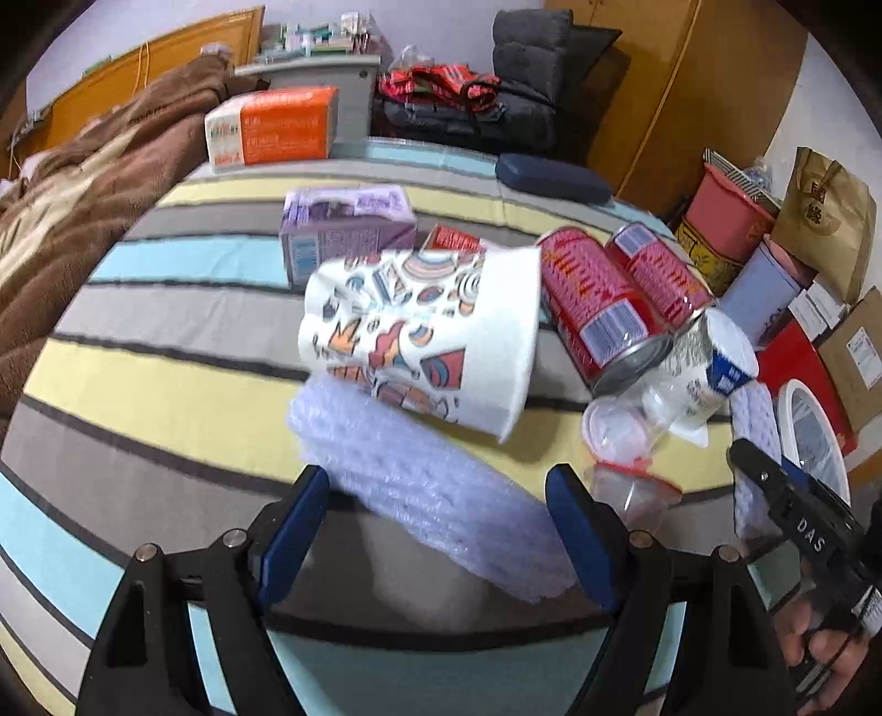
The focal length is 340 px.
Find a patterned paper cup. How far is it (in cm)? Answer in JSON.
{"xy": [436, 331], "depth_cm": 9.7}
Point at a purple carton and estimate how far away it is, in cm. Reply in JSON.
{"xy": [326, 224], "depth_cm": 14.5}
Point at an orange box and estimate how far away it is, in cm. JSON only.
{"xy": [274, 125], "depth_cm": 21.8}
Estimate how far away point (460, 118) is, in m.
0.604
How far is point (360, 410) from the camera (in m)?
0.119
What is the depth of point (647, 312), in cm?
13.1
